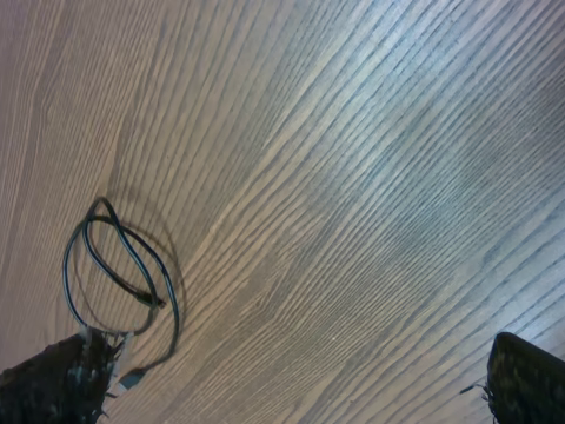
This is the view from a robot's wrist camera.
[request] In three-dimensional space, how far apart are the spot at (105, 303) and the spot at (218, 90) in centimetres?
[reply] 29.3 centimeters
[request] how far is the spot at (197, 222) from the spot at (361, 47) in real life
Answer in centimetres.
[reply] 19.9 centimeters
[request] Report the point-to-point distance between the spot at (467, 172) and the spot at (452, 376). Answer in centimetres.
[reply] 16.0 centimeters
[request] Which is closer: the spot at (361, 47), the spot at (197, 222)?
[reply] the spot at (361, 47)
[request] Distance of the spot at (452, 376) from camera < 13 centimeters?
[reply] nope
